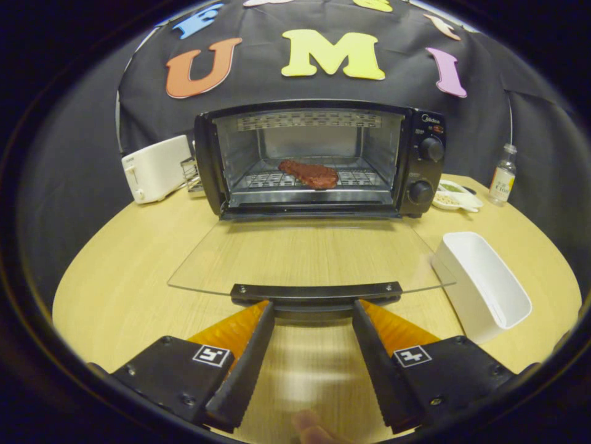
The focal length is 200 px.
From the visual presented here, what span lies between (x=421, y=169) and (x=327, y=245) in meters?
0.179

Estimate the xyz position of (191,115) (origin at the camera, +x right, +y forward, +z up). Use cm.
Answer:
(-39.3, 54.0, 43.8)

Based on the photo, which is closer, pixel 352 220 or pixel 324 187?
pixel 324 187

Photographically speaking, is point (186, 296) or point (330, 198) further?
point (330, 198)

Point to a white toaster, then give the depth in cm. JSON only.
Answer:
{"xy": [156, 168], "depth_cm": 39.7}

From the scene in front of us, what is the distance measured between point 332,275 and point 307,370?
119mm

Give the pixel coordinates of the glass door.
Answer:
(311,255)

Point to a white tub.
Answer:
(486, 280)

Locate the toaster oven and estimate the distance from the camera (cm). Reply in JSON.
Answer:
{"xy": [320, 159], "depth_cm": 43.7}

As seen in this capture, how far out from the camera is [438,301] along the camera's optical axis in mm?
149

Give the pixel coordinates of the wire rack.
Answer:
[360,178]

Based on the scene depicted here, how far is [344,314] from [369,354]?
5.1cm

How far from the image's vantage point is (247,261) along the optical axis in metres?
0.231

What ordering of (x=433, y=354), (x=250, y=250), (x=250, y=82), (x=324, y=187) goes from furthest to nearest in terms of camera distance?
(x=250, y=82) → (x=324, y=187) → (x=250, y=250) → (x=433, y=354)

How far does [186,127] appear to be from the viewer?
563 mm

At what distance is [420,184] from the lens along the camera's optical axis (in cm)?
23.4

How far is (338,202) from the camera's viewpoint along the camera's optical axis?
28.3 centimetres

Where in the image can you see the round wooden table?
(120,271)

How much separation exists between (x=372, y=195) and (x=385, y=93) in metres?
0.529

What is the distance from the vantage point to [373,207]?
0.274 meters

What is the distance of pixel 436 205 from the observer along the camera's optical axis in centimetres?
32.7

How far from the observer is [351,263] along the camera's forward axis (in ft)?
0.710

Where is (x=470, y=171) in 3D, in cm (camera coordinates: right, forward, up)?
(74.7, 57.4, 26.3)
